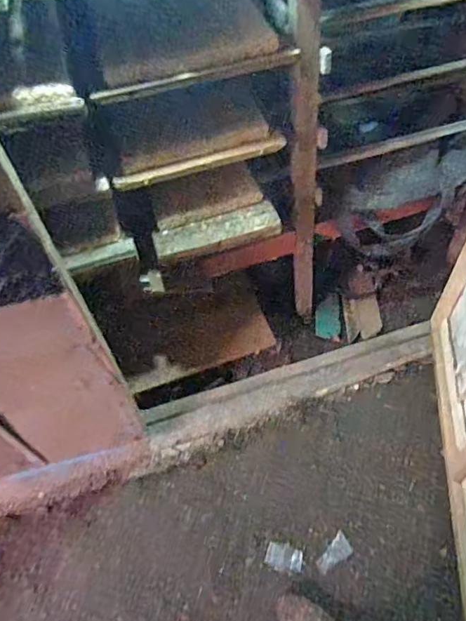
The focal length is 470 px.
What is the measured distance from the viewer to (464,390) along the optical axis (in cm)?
132.6

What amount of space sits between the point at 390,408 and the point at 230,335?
584 millimetres

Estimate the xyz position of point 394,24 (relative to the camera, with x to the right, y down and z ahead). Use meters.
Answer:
(0.494, -0.879, 1.342)

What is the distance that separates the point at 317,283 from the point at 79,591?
1160mm

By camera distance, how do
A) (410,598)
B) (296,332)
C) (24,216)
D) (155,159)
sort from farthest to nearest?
(296,332), (410,598), (155,159), (24,216)

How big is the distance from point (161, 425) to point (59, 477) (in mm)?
322

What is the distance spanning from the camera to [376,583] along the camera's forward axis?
1288 mm

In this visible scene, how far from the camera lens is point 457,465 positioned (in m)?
1.311

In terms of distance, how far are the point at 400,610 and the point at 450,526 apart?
24.4 cm

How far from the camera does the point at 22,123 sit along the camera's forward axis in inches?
31.76

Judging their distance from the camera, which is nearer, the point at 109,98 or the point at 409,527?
the point at 109,98

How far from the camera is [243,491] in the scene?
143.9 cm

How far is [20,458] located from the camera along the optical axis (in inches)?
55.89

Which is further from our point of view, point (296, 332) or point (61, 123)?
point (296, 332)

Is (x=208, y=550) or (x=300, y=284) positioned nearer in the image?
(x=208, y=550)

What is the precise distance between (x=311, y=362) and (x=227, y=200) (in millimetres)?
747

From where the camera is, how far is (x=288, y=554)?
4.350 feet

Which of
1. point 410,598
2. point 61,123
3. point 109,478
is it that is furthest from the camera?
point 109,478

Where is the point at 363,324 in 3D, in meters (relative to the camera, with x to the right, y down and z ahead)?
(0.482, 0.048, 1.712)

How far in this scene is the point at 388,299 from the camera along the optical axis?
1747mm

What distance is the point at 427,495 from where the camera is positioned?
4.538 feet

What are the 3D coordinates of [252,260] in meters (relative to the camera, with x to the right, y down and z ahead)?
(0.062, -0.157, 1.447)

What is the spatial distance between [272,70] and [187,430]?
3.633 ft
